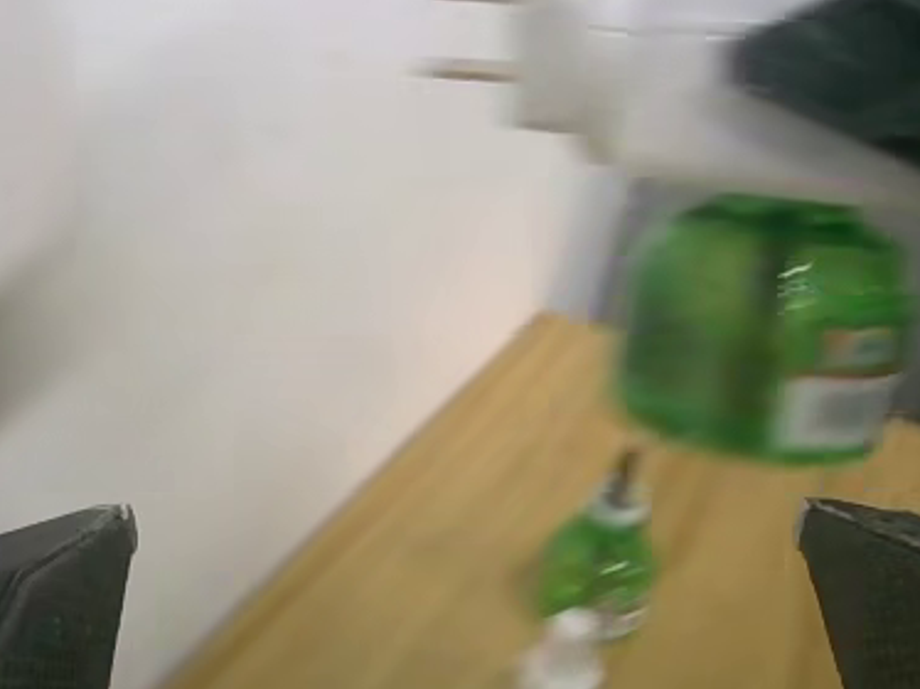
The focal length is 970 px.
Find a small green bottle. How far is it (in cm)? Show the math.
Pixel: (601, 564)
Endpoints: (561, 528), (656, 554)
Apparent size = √((656 − 561)² + (554 − 528)²) = 98 px
True size ≈ 4.0 cm
Depth = focal length × true size / apparent size = 970 × 4.0 / 98 = 39.6 cm
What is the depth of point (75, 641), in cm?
8.3
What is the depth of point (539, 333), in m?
0.65
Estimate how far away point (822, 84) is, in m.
0.10
